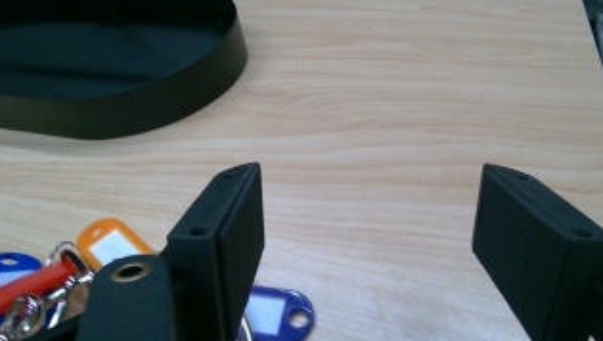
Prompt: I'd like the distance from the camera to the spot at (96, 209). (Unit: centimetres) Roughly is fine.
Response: I'd say 22cm.

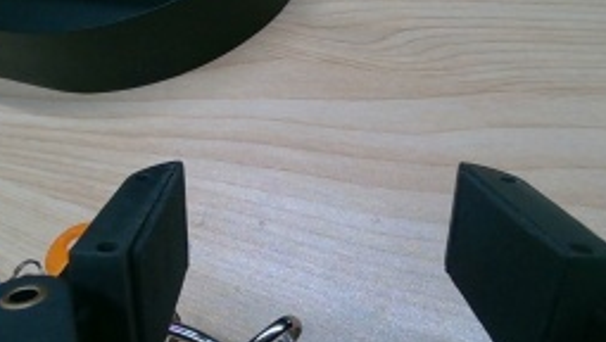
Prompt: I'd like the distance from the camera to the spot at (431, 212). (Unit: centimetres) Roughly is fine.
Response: I'd say 15cm.

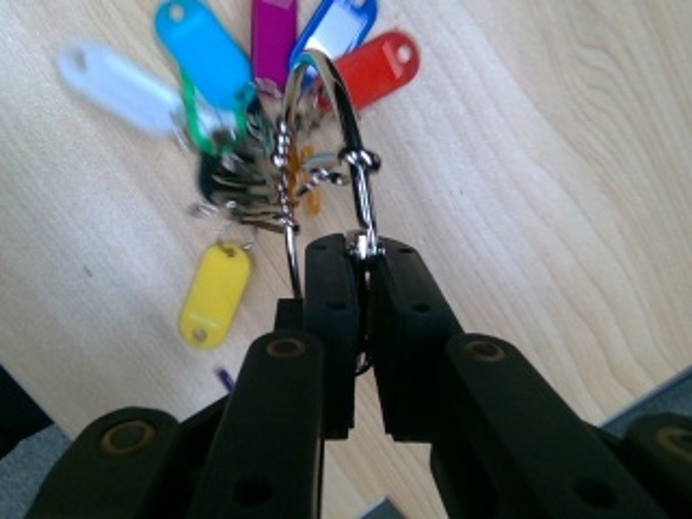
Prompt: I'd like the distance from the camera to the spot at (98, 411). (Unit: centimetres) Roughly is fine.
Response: I'd say 20cm.

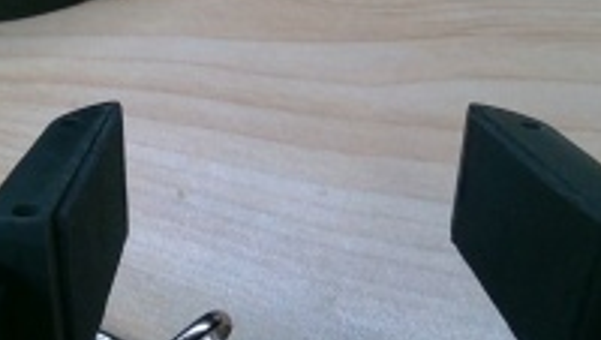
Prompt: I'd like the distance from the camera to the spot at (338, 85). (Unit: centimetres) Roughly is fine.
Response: I'd say 17cm.

